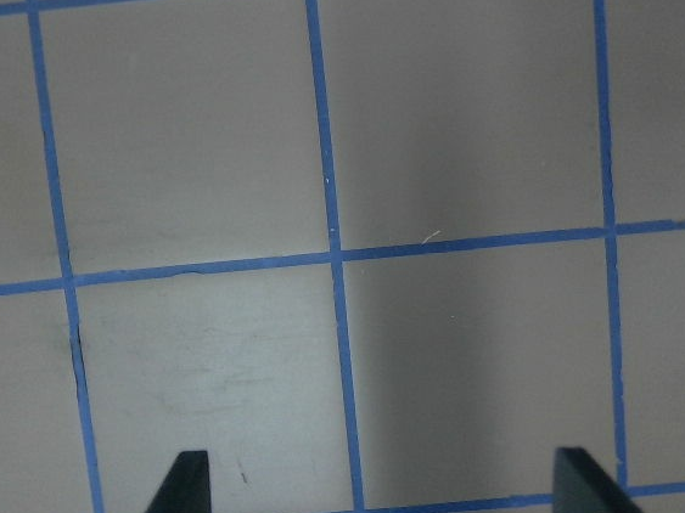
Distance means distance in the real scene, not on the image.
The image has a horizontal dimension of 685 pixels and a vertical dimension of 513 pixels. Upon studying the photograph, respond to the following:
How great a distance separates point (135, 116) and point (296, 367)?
0.264 m

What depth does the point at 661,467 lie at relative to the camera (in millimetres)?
513

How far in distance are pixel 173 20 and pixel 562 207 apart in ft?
1.229

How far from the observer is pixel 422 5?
1.578 feet

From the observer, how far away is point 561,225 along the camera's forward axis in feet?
1.627

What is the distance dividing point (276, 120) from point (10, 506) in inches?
17.11

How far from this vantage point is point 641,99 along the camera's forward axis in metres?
0.487

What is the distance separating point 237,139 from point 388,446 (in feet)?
1.009

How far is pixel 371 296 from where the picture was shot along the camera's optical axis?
50.2 centimetres

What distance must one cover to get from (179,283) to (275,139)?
0.155 m

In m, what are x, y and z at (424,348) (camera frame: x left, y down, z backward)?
(-0.073, 0.082, -0.505)

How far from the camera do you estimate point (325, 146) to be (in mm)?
491

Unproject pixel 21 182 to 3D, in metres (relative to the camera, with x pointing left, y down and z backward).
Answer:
(0.285, -0.065, -0.495)

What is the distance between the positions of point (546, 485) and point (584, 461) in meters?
0.433

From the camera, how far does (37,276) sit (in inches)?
19.75

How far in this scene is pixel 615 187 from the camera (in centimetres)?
49.3

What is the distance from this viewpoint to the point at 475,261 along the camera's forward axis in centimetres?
49.9

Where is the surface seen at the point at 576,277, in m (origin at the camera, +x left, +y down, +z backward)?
(-0.206, 0.019, -0.500)
